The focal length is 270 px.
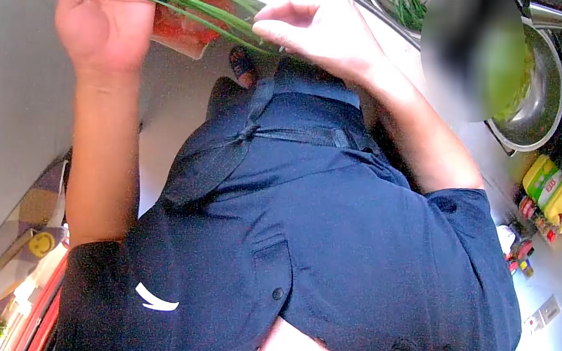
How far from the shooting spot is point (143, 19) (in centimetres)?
19.7

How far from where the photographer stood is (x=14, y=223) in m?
0.391

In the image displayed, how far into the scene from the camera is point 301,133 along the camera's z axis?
10.79 inches

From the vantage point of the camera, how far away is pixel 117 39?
18.8 cm

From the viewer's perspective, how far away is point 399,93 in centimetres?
24.7

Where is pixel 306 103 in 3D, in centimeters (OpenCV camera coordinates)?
(3.1, -8.3, 31.0)

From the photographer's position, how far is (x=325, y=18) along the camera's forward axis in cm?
22.7

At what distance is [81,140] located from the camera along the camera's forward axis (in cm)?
22.0

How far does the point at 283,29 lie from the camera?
231mm

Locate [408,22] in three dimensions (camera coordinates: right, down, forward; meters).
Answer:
(0.358, -0.390, 0.577)

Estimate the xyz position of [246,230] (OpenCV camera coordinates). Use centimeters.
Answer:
(-2.8, 4.5, 22.0)

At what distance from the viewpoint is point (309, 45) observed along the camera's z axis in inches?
9.10
